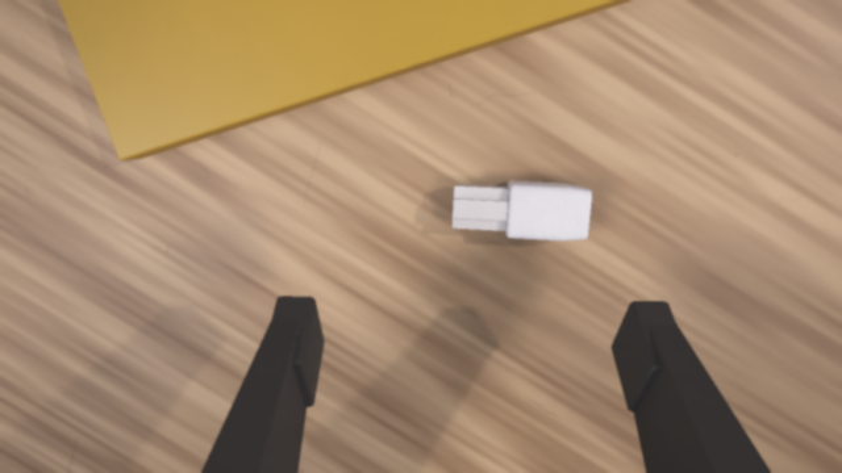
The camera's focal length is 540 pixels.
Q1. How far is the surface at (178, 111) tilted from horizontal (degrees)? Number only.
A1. 0

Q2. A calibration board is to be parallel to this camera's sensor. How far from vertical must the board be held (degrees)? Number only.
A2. 78

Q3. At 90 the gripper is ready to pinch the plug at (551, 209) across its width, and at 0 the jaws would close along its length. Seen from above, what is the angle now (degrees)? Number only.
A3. 2

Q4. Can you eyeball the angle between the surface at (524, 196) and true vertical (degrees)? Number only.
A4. 88

